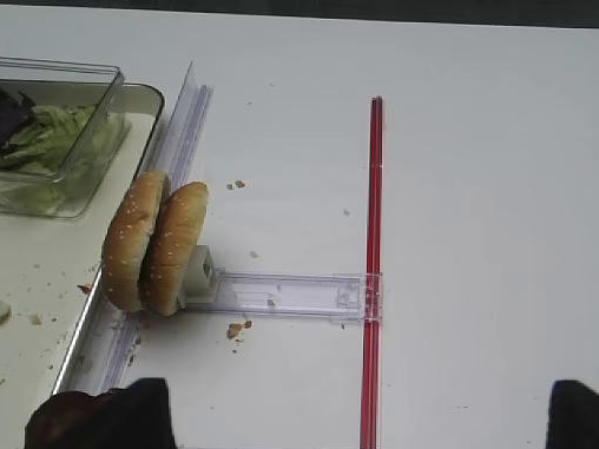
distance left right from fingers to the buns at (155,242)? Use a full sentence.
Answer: To be in line with the buns at (155,242), the fingertips should slide 4.7 in left.
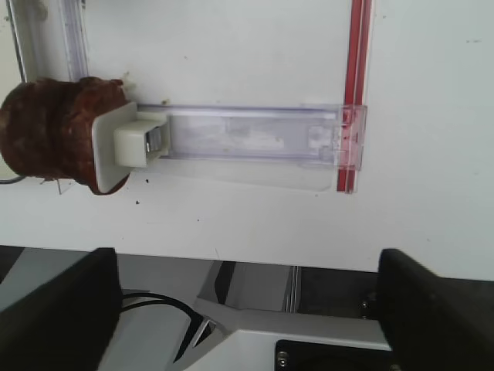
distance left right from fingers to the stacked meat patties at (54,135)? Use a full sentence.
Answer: To be in line with the stacked meat patties at (54,135), the fingertips should slide 3.7 in left.
